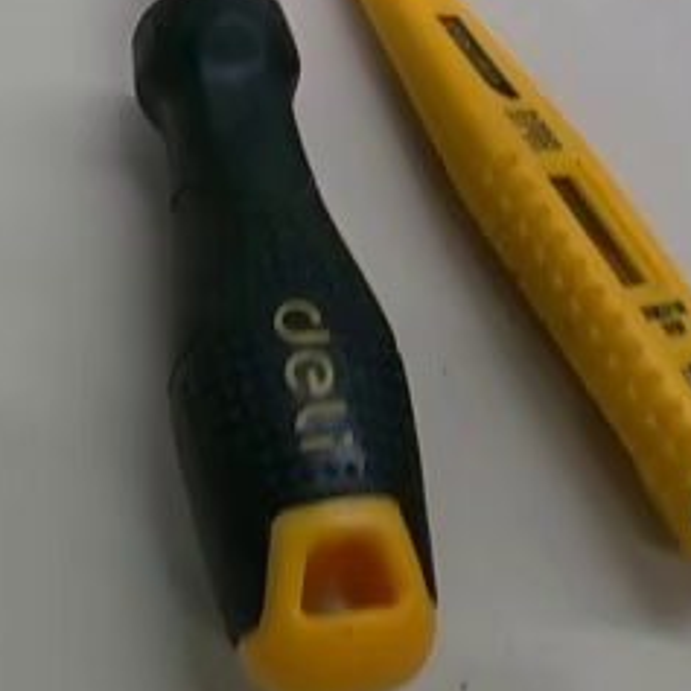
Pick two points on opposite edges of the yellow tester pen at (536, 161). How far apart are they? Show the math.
Actual size ≈ 1.7 cm
Endpoints: (466, 212), (578, 132)
Size in pixels = √((578 - 466)² + (212 - 132)²) = 138 px
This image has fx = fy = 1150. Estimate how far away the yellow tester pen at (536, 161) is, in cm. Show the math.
Depth = focal length × actual size / size in pixels = 1150 × 1.7 / 138 = 14.2 cm
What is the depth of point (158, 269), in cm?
14.0
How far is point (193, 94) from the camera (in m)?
0.144
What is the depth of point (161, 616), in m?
0.123
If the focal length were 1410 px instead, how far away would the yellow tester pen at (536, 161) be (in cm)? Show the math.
Depth = focal length × actual size / size in pixels = 1410 × 1.7 / 138 = 17.4 cm
